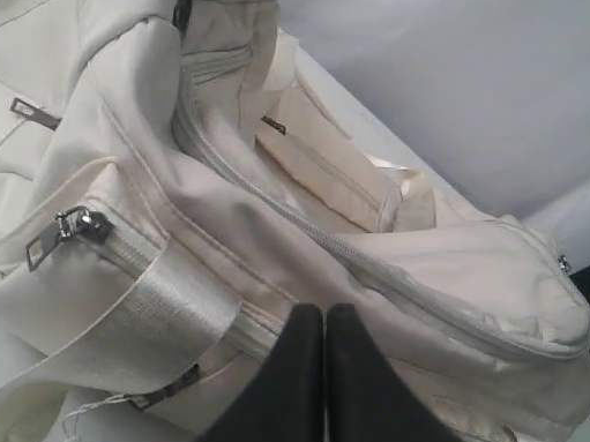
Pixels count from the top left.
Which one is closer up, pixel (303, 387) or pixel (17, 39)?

pixel (303, 387)

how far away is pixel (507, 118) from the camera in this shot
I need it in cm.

88.3

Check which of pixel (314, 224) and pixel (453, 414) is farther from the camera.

pixel (453, 414)

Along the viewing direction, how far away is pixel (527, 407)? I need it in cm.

33.4

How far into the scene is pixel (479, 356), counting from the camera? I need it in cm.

29.4

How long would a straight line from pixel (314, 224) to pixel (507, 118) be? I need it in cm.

72.9

